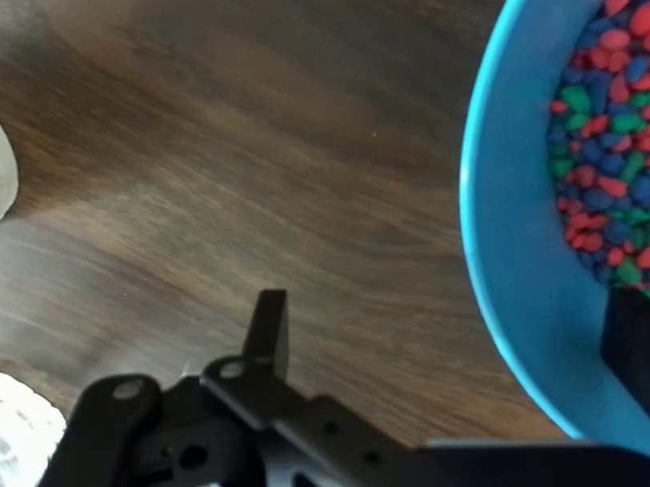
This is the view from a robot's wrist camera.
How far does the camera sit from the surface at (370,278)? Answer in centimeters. Approx. 21.1 cm
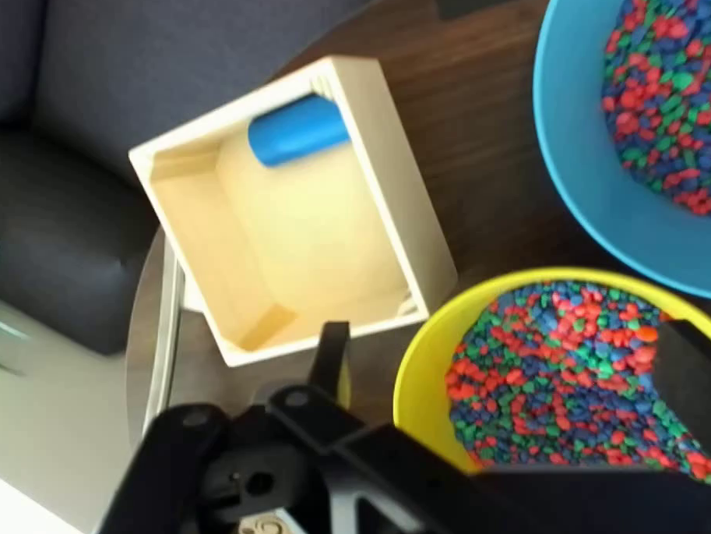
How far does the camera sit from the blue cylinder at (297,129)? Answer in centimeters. Approx. 31.2 cm
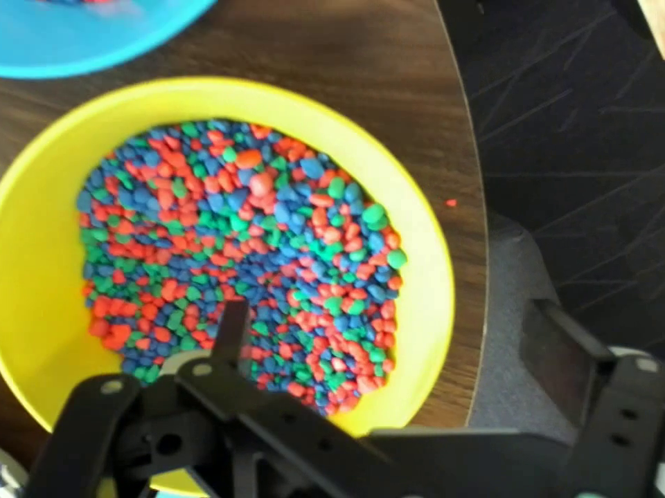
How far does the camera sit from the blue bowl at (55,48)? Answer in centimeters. Approx. 15.5 cm
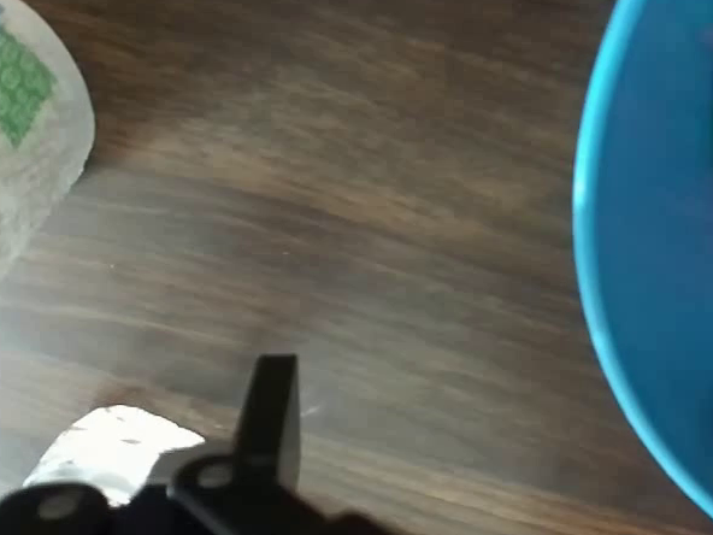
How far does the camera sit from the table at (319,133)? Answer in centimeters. Approx. 20.2 cm
